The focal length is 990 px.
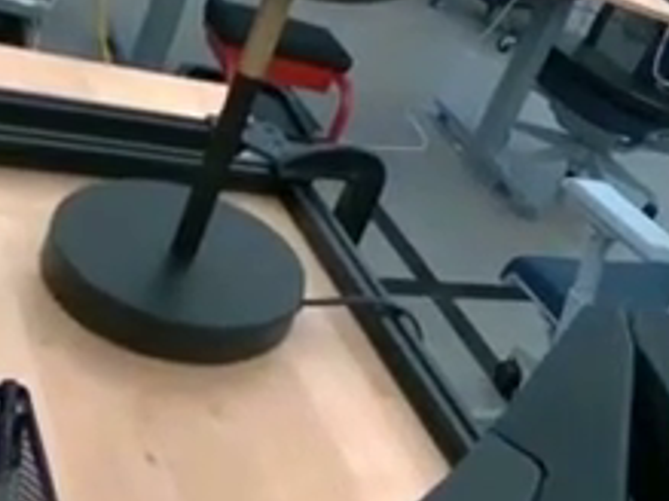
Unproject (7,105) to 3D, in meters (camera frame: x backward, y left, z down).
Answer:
(-0.699, 0.212, -0.098)

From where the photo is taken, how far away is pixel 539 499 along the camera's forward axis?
0.063m

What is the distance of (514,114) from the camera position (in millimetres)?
3252

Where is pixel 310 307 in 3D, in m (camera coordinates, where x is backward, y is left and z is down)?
(-0.658, 0.012, 0.036)

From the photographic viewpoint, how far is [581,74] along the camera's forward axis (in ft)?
10.459

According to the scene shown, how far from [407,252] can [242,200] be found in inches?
74.66

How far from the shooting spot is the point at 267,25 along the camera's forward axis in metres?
0.547

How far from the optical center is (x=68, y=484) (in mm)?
475

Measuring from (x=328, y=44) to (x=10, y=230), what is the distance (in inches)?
86.22

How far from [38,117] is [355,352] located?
0.892 ft

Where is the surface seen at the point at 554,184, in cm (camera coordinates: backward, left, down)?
(-331.6, -76.0, -22.5)

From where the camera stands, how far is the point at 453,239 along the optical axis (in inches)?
108.80

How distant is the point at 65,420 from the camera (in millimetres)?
506

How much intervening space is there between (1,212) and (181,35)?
225.9cm

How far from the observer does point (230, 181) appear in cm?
74.1

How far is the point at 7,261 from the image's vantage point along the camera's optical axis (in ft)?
1.946
